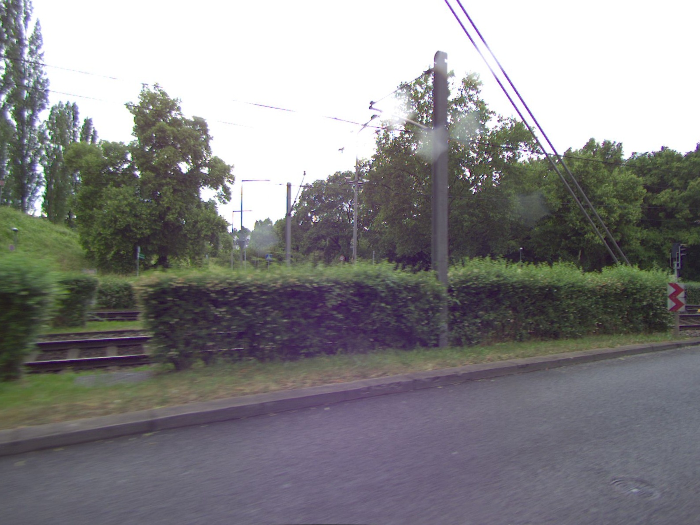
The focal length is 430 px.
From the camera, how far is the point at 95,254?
101 feet

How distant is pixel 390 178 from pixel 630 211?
796 inches

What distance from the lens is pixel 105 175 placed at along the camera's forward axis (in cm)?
3289

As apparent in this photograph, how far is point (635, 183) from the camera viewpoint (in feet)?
114

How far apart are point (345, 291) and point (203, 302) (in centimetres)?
219

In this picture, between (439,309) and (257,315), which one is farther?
(439,309)

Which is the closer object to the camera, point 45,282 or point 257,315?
point 45,282

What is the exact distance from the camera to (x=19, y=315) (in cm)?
484

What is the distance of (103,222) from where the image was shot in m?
30.4

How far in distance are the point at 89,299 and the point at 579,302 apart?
37.2 ft

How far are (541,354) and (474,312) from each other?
5.39 ft

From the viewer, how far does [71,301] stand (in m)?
9.61

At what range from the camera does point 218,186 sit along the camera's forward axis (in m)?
36.6

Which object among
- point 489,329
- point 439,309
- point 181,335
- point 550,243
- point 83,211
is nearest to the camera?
point 181,335

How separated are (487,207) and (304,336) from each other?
31.7m

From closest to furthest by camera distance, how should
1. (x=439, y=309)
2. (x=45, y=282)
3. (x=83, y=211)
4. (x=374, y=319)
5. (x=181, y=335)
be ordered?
(x=45, y=282) → (x=181, y=335) → (x=374, y=319) → (x=439, y=309) → (x=83, y=211)

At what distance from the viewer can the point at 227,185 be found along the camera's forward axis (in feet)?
120

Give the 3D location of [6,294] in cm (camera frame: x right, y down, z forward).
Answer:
(-390, 34, 469)

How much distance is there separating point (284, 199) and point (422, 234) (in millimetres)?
21676

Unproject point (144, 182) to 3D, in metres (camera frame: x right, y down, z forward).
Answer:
(-15.67, -5.83, 32.02)

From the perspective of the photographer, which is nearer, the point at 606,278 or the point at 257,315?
the point at 257,315

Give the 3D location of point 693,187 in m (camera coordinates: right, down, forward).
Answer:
(28.98, -6.09, 38.19)

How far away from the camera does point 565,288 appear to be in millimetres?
9524
